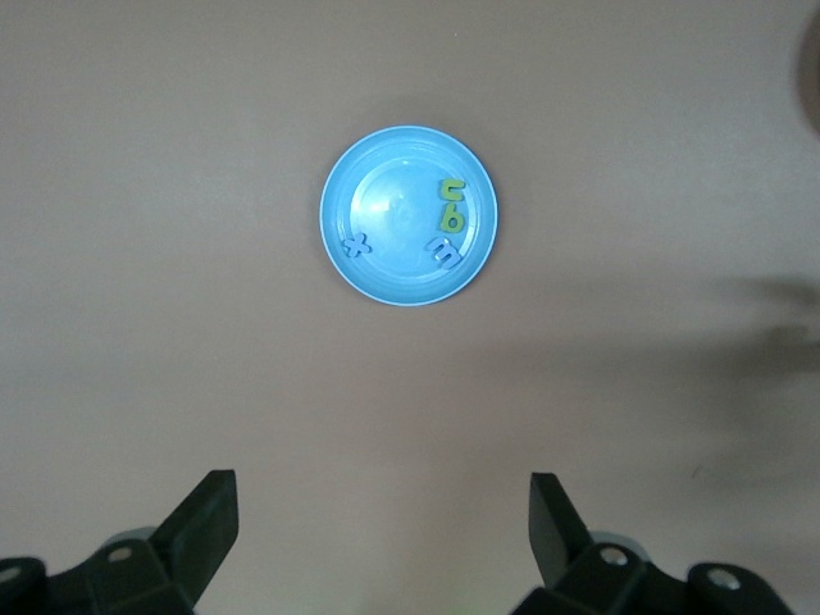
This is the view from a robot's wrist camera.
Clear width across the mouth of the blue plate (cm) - 19 centimetres
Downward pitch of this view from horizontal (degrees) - 80 deg
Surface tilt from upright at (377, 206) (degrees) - 88 deg
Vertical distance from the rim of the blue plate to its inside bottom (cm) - 2 centimetres
